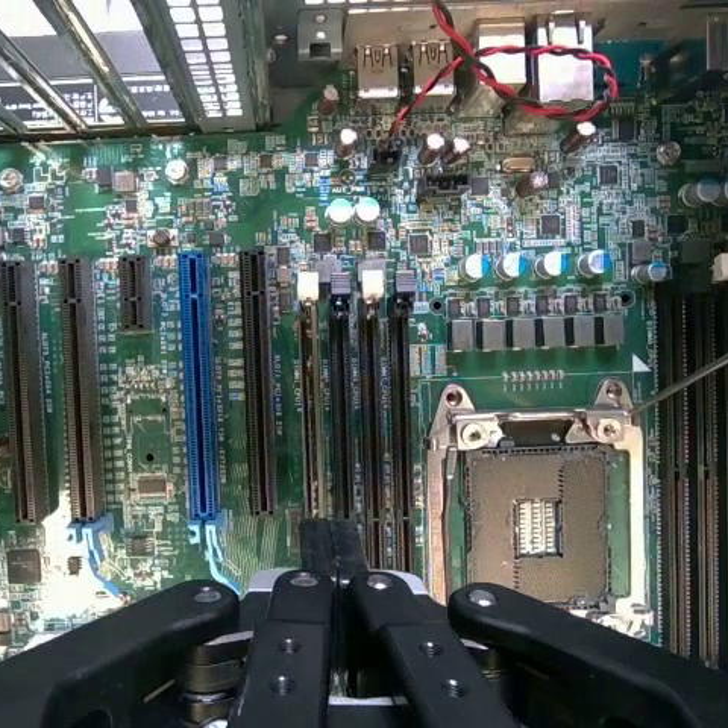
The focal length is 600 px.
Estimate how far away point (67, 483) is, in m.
0.213
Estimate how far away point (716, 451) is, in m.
0.210
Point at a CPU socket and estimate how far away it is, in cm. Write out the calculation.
Location: (540, 508)
Opposite edges: (427, 511), (643, 505)
Apparent size = sqrt((643 - 427)**2 + (511 - 505)**2) = 216 px
Physical size ~ 7.7 cm
Depth = focal length * physical size / apparent size = 600 * 7.7 / 216 = 21.4 cm
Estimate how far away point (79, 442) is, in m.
0.208
